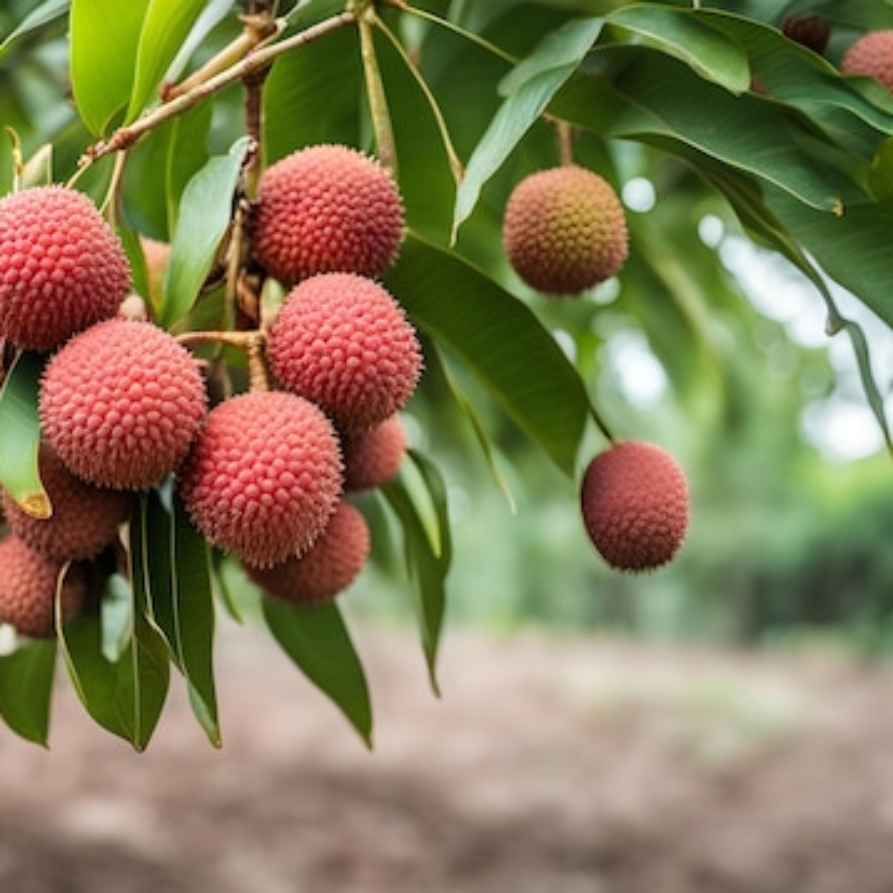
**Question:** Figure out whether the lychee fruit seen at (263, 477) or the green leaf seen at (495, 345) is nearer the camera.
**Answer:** The lychee fruit

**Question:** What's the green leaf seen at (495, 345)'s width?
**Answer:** Around 0.019 m

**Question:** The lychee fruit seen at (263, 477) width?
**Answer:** Around 0.033 m

